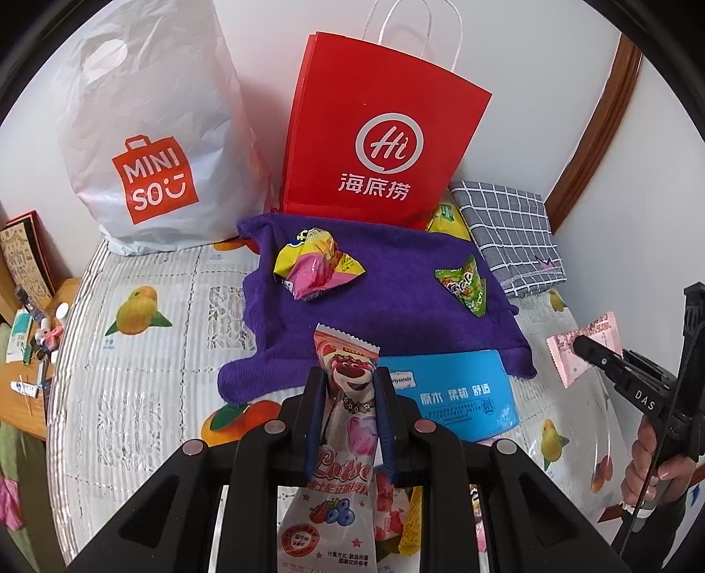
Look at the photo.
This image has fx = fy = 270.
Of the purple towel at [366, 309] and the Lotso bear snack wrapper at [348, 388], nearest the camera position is the Lotso bear snack wrapper.
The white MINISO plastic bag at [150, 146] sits 17.4 centimeters from the camera.
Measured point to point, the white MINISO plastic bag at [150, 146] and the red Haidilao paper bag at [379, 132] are 24.8 centimeters apart.
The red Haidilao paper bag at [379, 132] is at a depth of 26.3 centimeters.
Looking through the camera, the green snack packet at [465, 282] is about 34.4 centimeters away.
